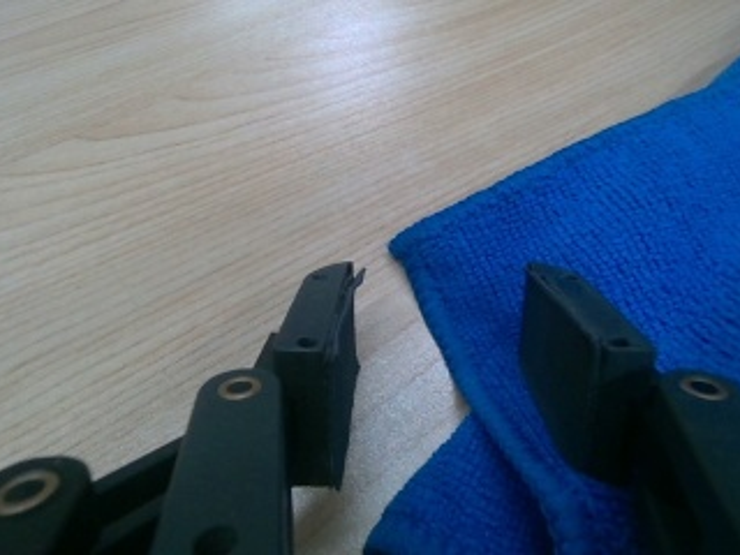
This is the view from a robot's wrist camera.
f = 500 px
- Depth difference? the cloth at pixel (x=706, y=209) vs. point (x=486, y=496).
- 3.0 cm
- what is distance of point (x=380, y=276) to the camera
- 12.2 cm
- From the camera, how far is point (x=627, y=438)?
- 7.0 cm
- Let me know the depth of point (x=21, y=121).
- 14.7 cm
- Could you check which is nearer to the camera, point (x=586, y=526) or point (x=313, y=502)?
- point (x=586, y=526)
